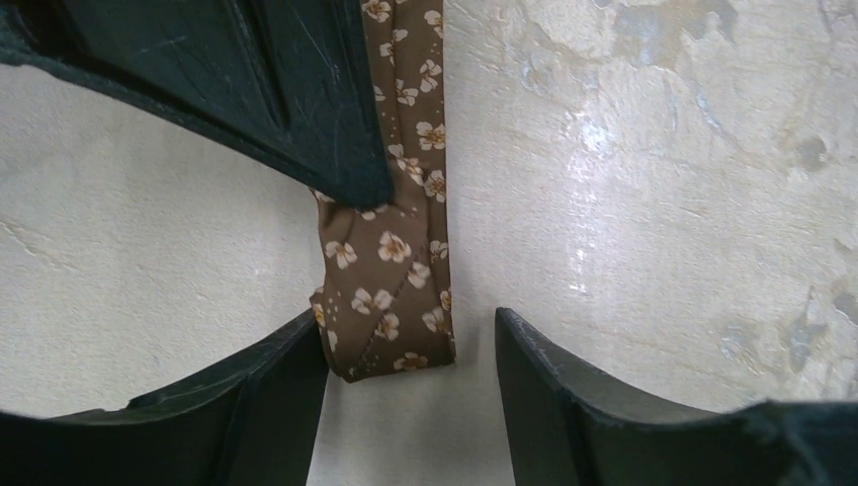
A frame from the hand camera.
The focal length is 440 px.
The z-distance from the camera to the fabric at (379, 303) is 4.9 inches.
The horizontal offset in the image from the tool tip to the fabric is 0.3 inches to the left.
